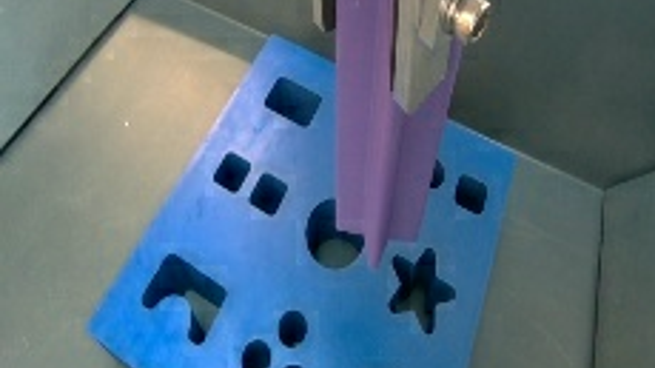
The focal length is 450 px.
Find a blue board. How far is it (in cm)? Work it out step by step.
Position in the image: (240, 300)
Endpoints: (166, 204), (467, 354)
Span in pixels = √((467 - 166)² + (354 - 204)²) = 336 px
Actual span ≈ 22.5 cm
Distance from the camera = focal length · actual span / span in pixels = 450 · 22.5 / 336 = 30.1 cm
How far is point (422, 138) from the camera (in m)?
0.179
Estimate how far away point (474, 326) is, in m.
0.292
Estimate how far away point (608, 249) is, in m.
0.362
